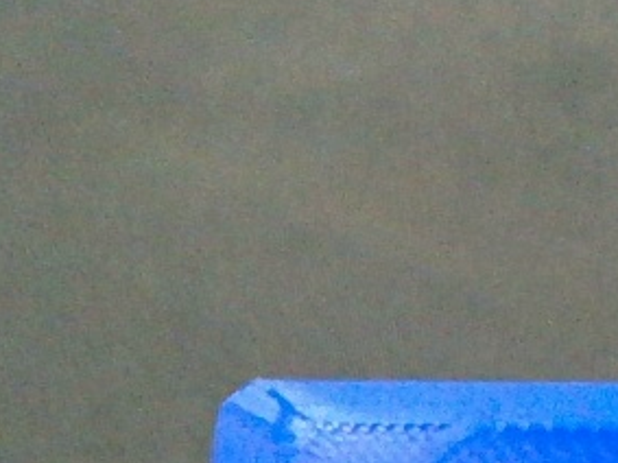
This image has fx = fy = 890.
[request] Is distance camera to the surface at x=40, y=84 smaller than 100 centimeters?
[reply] yes
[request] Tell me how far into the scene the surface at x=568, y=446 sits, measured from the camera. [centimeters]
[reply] 6.2 centimeters
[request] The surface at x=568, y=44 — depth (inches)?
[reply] 20.2 inches
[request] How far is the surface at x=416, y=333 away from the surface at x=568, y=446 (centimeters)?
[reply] 24.6 centimeters
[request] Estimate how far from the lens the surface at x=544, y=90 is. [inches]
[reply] 18.3 inches
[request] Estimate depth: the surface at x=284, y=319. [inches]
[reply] 12.2 inches
